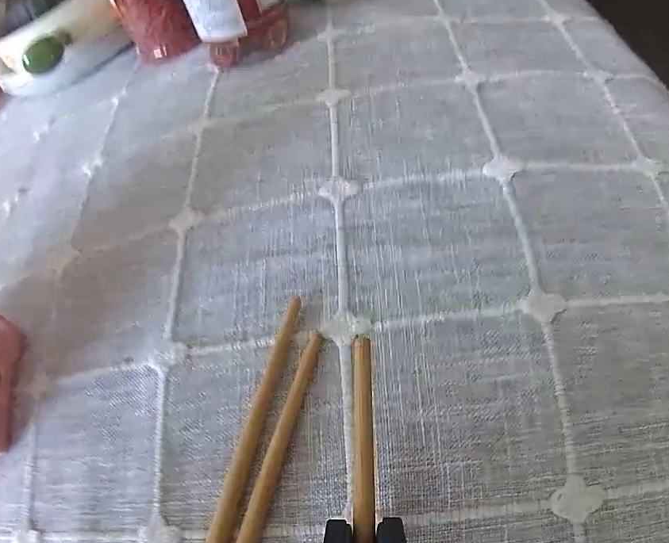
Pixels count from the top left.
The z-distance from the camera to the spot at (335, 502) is 0.14 metres.
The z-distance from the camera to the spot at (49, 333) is 0.21 metres.
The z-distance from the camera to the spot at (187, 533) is 0.14 metres.
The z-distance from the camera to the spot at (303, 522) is 0.14 metres.
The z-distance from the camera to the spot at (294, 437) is 0.16 metres.
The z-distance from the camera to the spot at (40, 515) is 0.16 metres.
